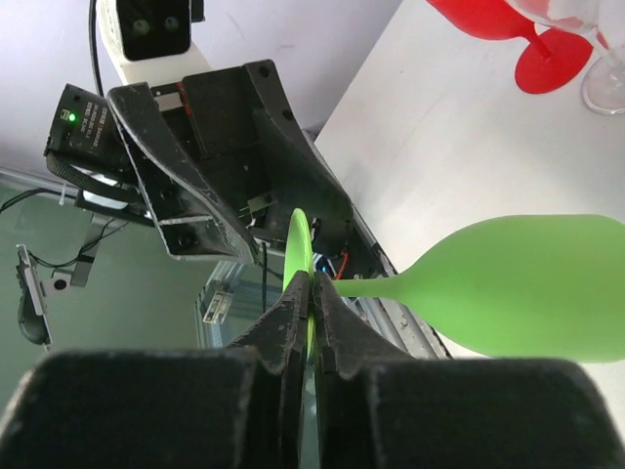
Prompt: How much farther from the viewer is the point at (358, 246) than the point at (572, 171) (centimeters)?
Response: 20.8 cm

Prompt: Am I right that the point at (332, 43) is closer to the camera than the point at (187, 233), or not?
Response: nope

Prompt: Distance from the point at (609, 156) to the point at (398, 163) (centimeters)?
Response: 25.5 cm

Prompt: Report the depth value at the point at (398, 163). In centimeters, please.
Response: 53.9 cm

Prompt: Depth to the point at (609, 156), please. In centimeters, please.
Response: 32.7 cm

